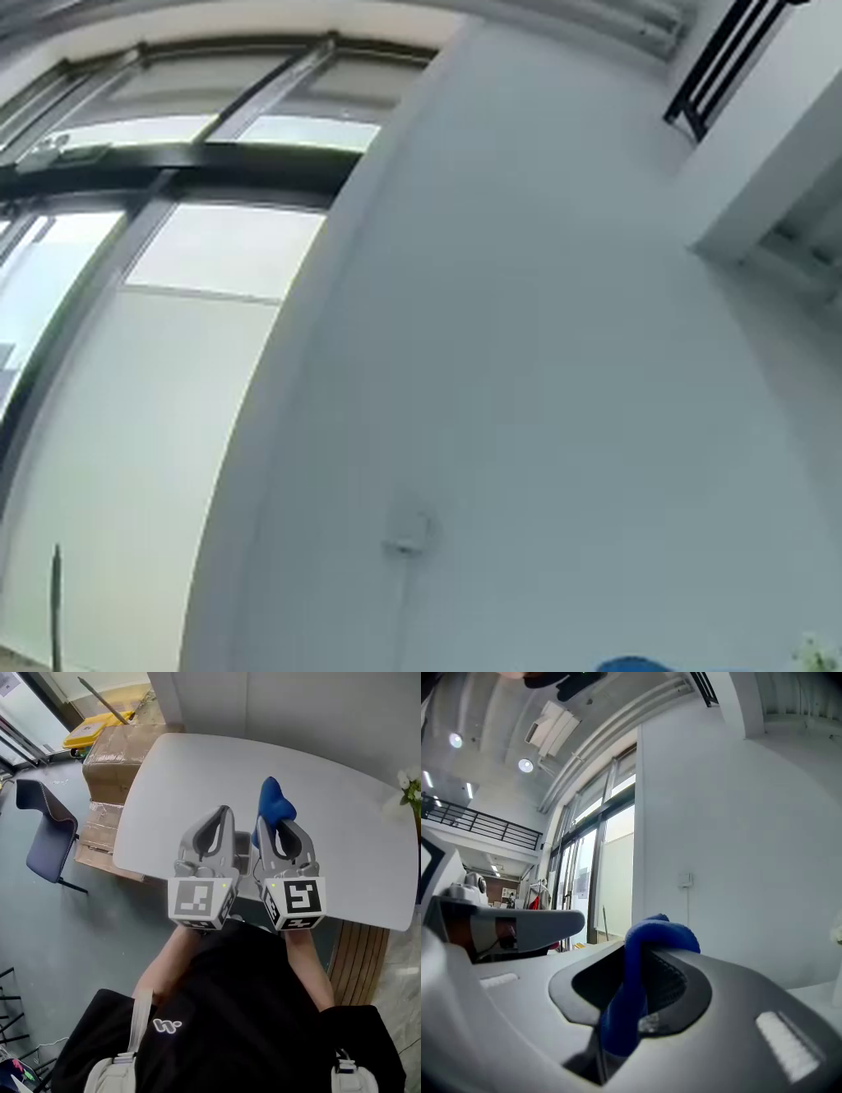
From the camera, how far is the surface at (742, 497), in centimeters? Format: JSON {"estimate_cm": 71}
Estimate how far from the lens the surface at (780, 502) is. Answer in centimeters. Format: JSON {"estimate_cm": 70}
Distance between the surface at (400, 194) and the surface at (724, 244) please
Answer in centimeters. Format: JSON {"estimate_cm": 106}
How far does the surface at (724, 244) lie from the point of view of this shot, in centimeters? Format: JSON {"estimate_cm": 117}
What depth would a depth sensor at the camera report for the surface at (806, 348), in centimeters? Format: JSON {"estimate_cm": 104}
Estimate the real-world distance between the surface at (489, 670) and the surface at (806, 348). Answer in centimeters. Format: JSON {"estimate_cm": 148}
